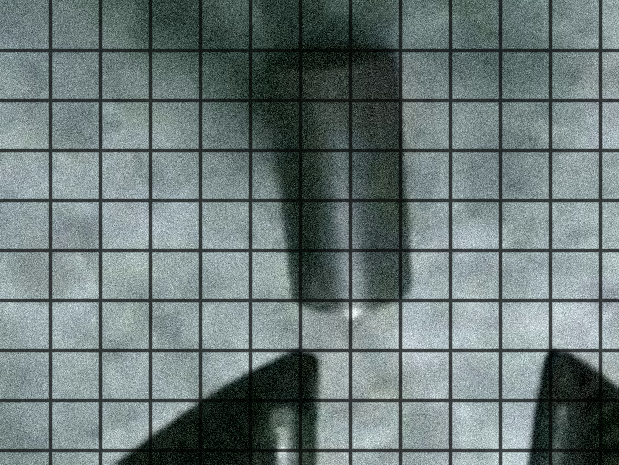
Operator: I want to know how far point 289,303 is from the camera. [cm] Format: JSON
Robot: {"answer_cm": 15.3}
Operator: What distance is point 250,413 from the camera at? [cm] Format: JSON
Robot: {"answer_cm": 11.6}
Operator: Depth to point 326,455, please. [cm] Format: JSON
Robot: {"answer_cm": 16.2}
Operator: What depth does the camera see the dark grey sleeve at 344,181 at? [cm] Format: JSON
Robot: {"answer_cm": 13.5}
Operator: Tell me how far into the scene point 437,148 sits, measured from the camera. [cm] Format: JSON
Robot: {"answer_cm": 14.4}
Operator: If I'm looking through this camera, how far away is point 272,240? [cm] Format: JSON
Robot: {"answer_cm": 15.0}
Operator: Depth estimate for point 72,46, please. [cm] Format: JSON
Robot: {"answer_cm": 14.1}
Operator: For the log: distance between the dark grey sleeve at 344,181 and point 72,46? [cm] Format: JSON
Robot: {"answer_cm": 4.3}
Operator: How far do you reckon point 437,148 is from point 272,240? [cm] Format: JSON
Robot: {"answer_cm": 2.9}
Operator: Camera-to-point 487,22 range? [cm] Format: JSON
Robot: {"answer_cm": 13.8}
